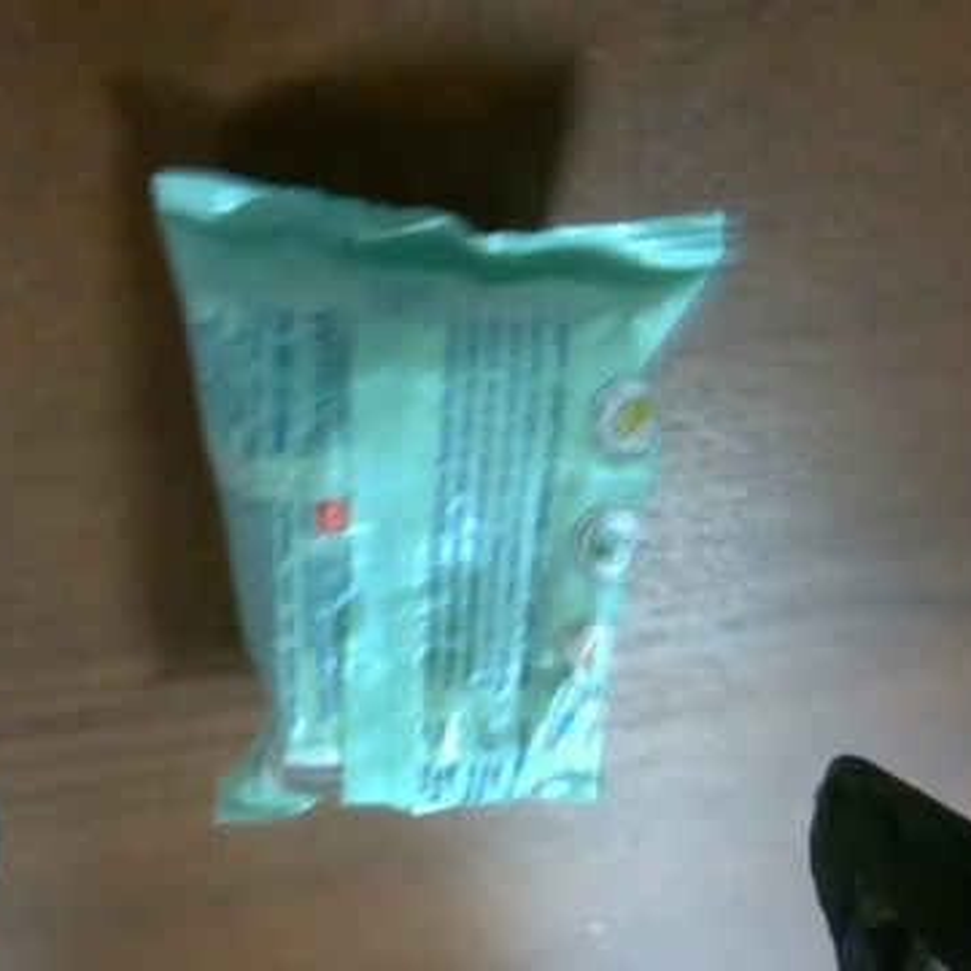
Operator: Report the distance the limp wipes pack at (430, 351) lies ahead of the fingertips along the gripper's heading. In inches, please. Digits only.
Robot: 1.9
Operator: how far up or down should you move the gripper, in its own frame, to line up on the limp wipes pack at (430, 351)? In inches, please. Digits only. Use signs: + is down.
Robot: -1.4
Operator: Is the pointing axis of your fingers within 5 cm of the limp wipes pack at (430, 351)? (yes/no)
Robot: Yes
